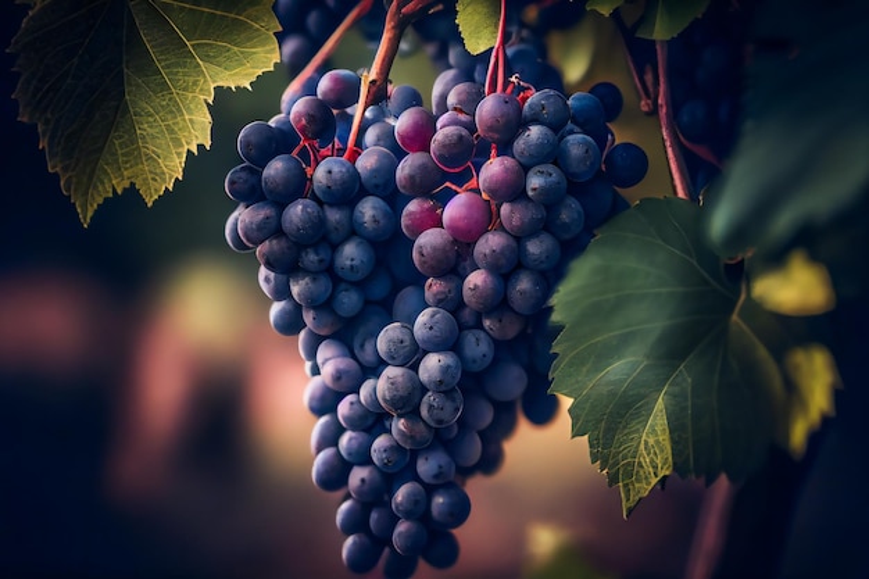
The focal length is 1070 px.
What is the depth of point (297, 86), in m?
0.419
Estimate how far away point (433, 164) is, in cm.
37.5
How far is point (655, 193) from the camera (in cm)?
38.0
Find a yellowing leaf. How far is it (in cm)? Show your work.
Pixel: (671, 356)
Endpoints: (615, 217), (718, 475)
Size in pixels = √((718 − 615)² + (475 − 217)²) = 278 px
True size ≈ 9.5 cm
Distance = focal length × true size / size in pixels = 1070 × 9.5 / 278 = 36.6 cm
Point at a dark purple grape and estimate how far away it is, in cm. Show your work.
Pixel: (467, 217)
Endpoints: (451, 235), (483, 199)
Size in pixels = √((483 − 451)² + (235 − 199)²) = 48 px
True size ≈ 1.7 cm
Distance = focal length × true size / size in pixels = 1070 × 1.7 / 48 = 37.9 cm
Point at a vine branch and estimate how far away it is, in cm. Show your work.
Pixel: (671, 128)
Endpoints: (655, 40), (682, 197)
Size in pixels = √((682 − 655)² + (197 − 40)²) = 159 px
True size ≈ 5.7 cm
Distance = focal length × true size / size in pixels = 1070 × 5.7 / 159 = 38.4 cm
